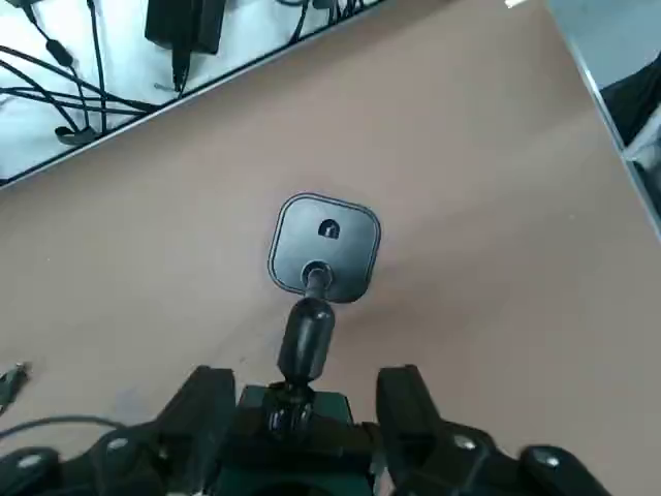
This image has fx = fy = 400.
1. please estimate depth for pixel (505, 191)
Report lengths in cm.
50.8 centimeters
2. please estimate depth for pixel (532, 413)
Report lengths in cm.
50.8 centimeters
3. please estimate depth for pixel (347, 58)
Report lengths in cm.
50.2 centimeters
4. please estimate depth for pixel (462, 60)
Report lengths in cm.
50.7 centimeters
5. please estimate depth for pixel (420, 61)
Report lengths in cm.
50.5 centimeters
6. please estimate depth for pixel (635, 410)
Report lengths in cm.
51.2 centimeters
7. How far away from the viewer does pixel (498, 152) sit? Report lengths in cm.
50.8 centimeters
